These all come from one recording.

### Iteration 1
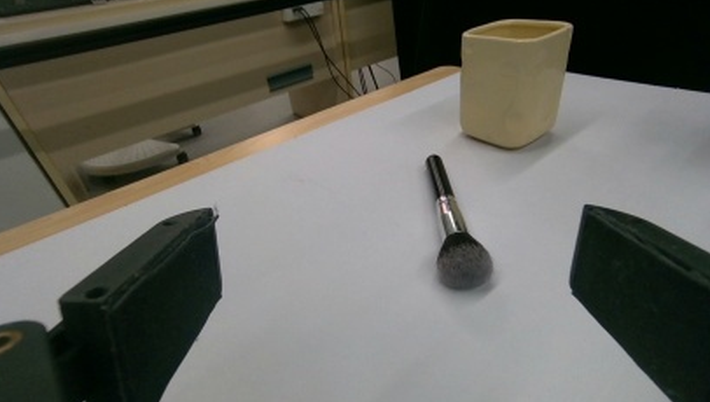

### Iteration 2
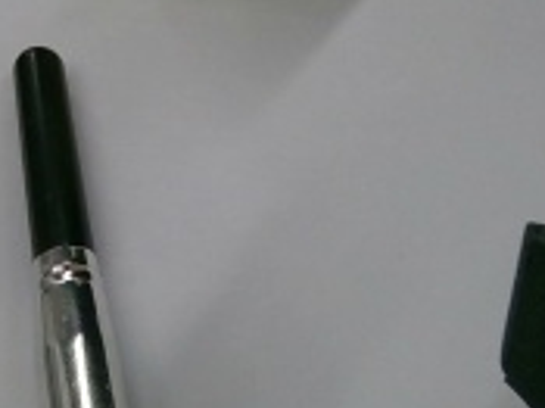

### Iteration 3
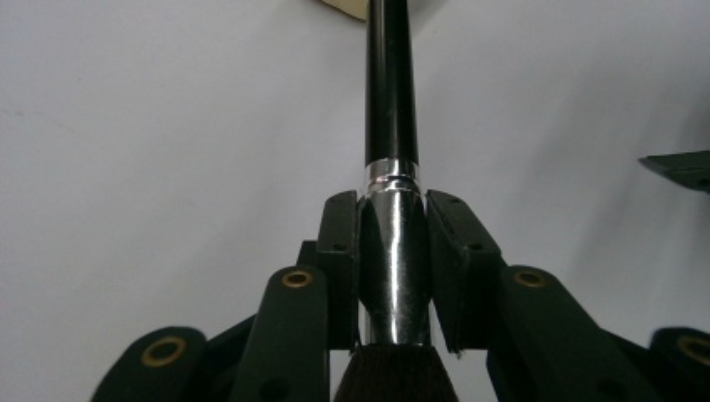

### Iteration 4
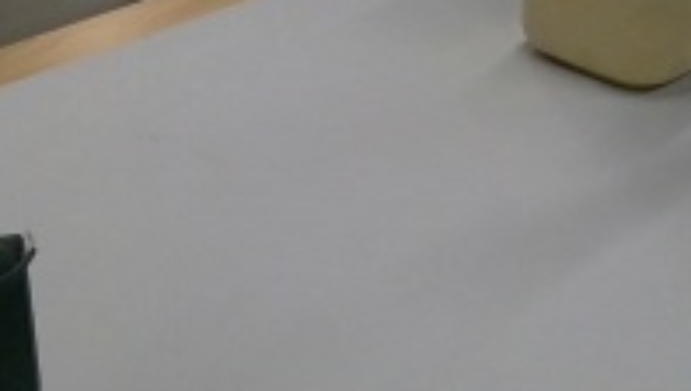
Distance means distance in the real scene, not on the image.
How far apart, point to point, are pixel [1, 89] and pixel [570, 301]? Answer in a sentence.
As the crow flies, pixel [1, 89] to pixel [570, 301] is 28.5 centimeters.
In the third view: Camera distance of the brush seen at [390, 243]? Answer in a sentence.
In camera coordinates, the brush seen at [390, 243] has a depth of 8.5 centimeters.
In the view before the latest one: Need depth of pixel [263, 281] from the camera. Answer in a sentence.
The z-distance from the camera to pixel [263, 281] is 17.2 centimeters.
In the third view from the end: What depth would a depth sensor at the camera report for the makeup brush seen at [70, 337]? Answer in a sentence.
The makeup brush seen at [70, 337] appears at a camera distance of 15.2 centimeters.
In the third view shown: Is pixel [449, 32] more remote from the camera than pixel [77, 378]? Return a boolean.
true
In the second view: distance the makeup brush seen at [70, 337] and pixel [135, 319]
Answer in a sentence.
The distance separating the makeup brush seen at [70, 337] and pixel [135, 319] is roughly 2.4 centimeters.
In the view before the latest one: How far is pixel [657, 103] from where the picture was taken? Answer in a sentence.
The z-distance from the camera to pixel [657, 103] is 22.2 centimeters.
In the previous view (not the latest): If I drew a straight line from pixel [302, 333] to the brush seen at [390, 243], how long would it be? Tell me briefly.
Straight-line distance, pixel [302, 333] to the brush seen at [390, 243]: 3.5 centimeters.
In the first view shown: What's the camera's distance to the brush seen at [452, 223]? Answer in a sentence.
The depth of the brush seen at [452, 223] is 27.6 centimeters.
